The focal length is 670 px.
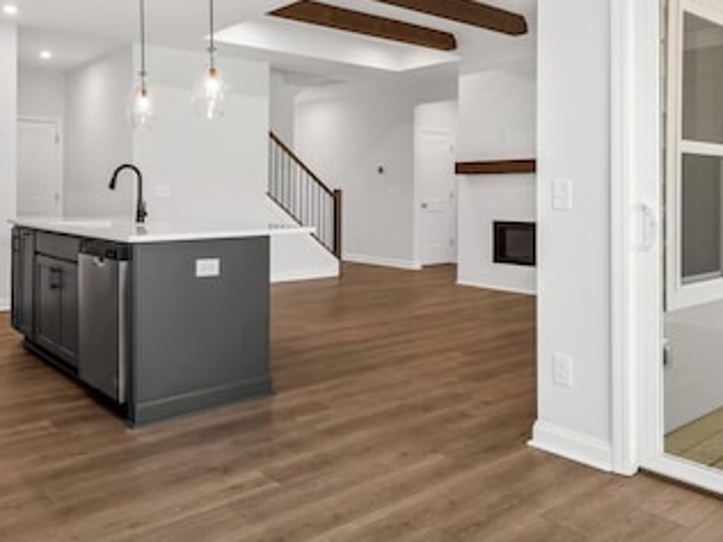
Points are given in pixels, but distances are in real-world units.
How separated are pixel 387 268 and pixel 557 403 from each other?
6.65 m

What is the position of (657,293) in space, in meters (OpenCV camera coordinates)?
(1.19, 0.08, 2.81)

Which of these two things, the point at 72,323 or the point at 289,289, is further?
the point at 289,289

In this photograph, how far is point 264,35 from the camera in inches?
287

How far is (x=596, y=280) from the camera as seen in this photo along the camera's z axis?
2849 millimetres

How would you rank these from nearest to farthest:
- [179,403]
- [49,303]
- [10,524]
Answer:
[10,524], [179,403], [49,303]

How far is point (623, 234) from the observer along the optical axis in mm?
2735

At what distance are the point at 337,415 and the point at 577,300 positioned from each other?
4.43 feet

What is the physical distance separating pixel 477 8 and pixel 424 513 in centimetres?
546

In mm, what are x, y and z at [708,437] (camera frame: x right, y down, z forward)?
(1364, 642, 2826)

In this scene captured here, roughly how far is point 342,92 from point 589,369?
8.46m

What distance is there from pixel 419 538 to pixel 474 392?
1688 millimetres

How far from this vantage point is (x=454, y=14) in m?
6.40

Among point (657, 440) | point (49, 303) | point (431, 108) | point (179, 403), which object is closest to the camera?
point (657, 440)

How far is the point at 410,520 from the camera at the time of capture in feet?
8.06

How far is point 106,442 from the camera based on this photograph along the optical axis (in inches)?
124

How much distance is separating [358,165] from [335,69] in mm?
2157

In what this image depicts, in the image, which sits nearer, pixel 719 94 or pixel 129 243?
pixel 719 94

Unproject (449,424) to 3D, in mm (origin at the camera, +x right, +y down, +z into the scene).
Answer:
(419, 726, 3412)

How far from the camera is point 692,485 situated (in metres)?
2.74

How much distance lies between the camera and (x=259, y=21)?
721 cm

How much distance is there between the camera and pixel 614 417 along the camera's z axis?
2.84 m

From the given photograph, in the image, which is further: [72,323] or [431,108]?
[431,108]
